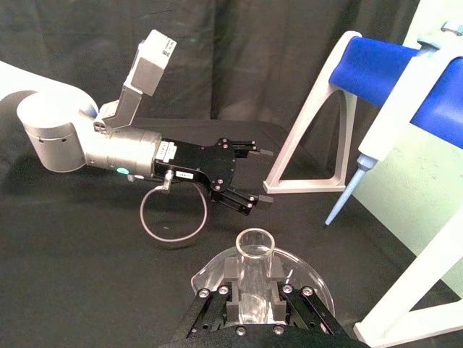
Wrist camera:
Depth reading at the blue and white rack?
27.0 cm
